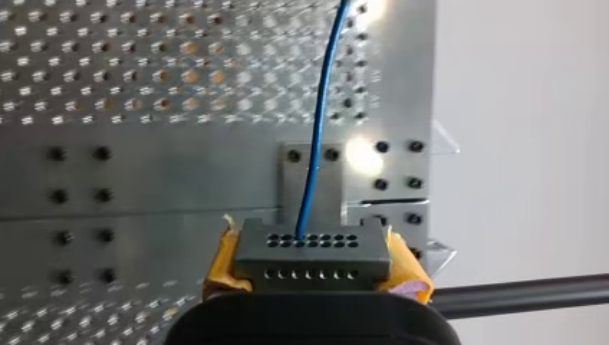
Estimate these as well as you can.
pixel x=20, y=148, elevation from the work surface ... 0 mm
